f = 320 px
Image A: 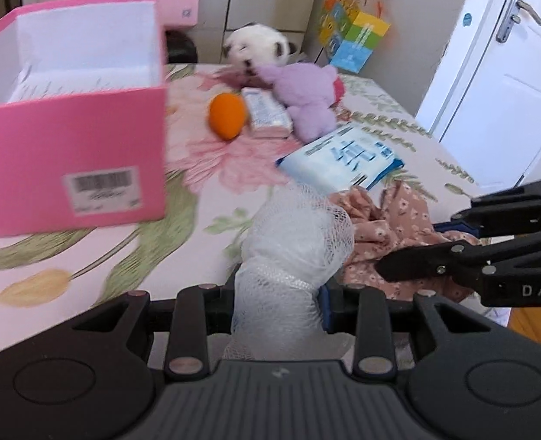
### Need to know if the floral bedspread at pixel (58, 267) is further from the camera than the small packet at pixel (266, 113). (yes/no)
No

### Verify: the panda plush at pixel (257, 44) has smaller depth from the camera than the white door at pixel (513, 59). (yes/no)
Yes

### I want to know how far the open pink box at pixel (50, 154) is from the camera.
Around 154 mm

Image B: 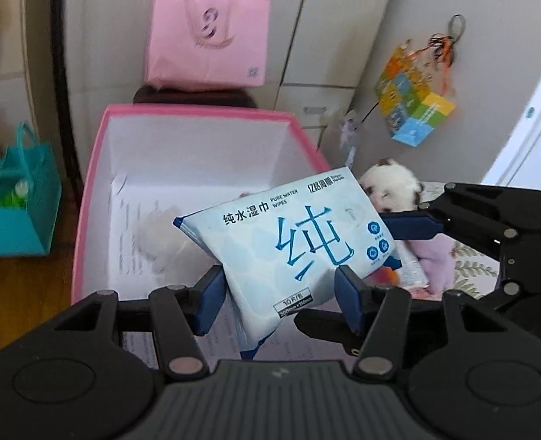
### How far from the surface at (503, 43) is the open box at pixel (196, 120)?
Around 811 mm

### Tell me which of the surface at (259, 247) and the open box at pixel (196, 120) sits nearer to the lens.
The surface at (259, 247)

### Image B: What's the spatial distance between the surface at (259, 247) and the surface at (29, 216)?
Around 758 mm

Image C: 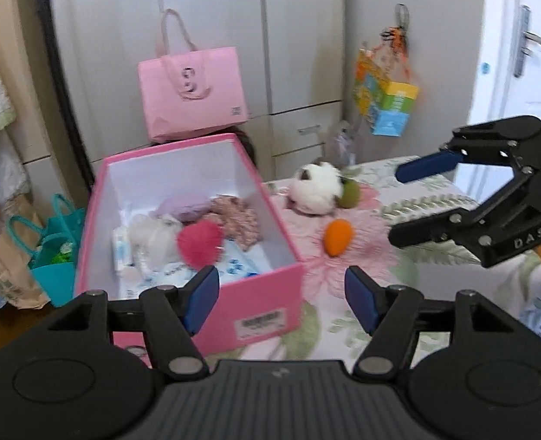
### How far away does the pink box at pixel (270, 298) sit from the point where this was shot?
Around 279 mm

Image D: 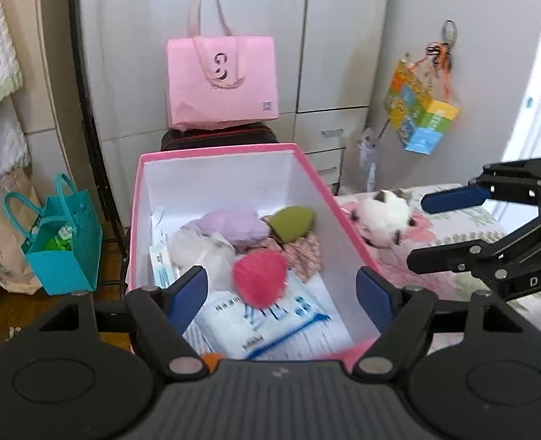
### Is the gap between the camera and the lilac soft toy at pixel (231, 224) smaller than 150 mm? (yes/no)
No

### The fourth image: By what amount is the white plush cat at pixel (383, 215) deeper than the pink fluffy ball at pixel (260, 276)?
Around 88 mm

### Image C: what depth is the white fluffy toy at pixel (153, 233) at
Around 409 mm

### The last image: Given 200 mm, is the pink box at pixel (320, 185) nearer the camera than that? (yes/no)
No

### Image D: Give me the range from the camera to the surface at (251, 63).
Around 845 mm

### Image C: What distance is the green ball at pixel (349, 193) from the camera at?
Around 482 mm

